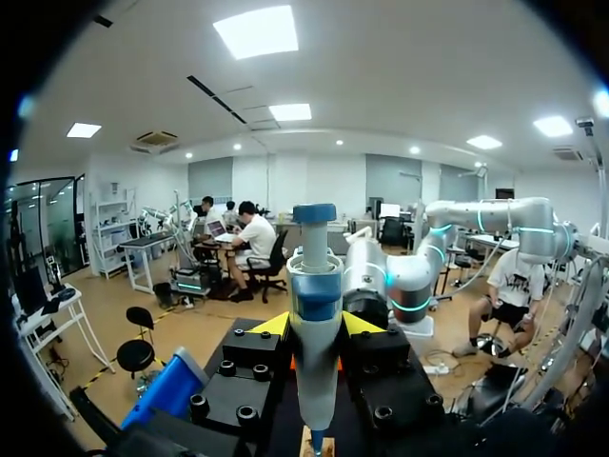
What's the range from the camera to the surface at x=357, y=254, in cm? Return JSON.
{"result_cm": 46.6}
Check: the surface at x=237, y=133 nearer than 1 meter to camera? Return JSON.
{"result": false}
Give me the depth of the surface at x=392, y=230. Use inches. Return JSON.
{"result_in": 153.5}
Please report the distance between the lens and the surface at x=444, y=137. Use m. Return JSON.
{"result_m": 3.030}
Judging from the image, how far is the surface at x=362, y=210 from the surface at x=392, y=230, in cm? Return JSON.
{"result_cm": 159.9}
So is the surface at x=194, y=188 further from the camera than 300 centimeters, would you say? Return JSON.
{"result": true}
